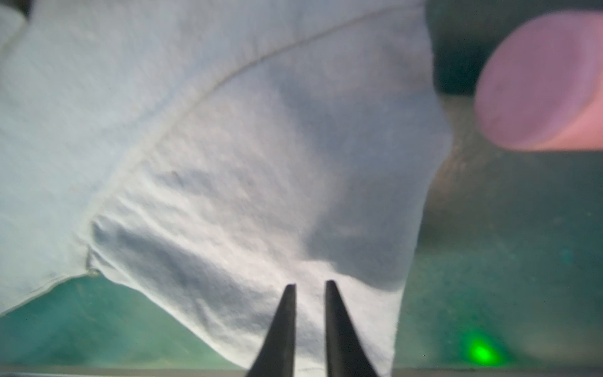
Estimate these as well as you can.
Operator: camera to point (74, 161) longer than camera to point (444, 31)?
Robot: Yes
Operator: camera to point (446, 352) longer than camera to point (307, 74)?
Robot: Yes
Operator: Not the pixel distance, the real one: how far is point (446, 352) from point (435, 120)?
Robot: 12.9 centimetres
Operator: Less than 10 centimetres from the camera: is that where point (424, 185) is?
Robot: Yes
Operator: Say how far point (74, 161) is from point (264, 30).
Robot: 11.7 centimetres
